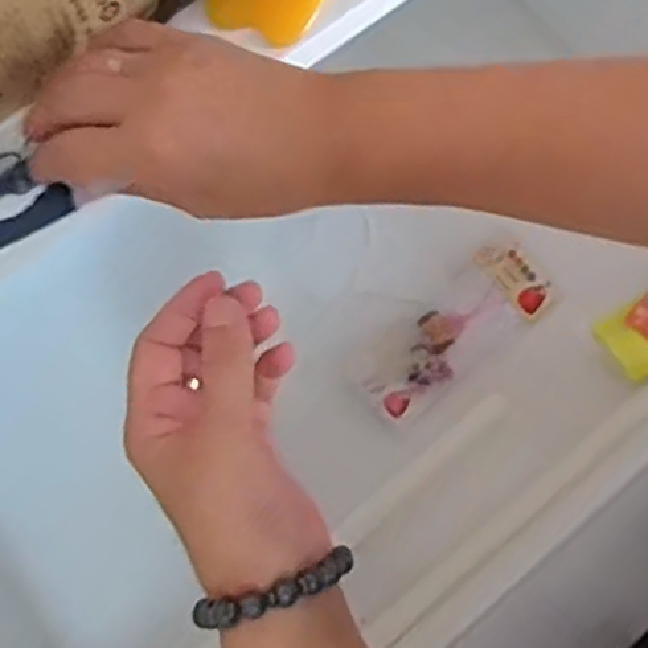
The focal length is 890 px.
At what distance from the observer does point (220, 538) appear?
347 mm

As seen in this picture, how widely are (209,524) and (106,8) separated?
0.231m

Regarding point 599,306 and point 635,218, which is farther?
point 599,306

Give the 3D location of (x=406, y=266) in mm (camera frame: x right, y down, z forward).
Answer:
(52, -37, 559)

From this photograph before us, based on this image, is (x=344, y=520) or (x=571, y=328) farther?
(x=571, y=328)

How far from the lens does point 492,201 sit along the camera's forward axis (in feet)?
1.167

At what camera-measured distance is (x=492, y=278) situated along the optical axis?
560 millimetres

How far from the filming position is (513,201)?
35.2 centimetres

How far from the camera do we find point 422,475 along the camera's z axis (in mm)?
527

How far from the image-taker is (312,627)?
346mm

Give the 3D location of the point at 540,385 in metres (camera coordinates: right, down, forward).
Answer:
(0.132, 0.036, 0.552)

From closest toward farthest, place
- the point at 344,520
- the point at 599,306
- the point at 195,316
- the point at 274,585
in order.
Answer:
the point at 274,585, the point at 195,316, the point at 344,520, the point at 599,306

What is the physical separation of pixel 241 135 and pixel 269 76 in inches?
1.24

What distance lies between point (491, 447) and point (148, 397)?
24.5 centimetres

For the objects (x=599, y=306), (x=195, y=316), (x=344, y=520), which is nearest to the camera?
(x=195, y=316)

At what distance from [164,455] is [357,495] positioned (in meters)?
0.182

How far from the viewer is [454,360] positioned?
553 millimetres

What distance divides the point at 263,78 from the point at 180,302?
103 mm

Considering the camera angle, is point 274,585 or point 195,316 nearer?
point 274,585

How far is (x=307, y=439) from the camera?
51.9cm

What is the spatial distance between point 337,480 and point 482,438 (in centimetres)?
9.3

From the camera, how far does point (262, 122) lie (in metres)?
0.341

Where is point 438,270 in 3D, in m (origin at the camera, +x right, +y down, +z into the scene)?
(0.072, -0.035, 0.560)
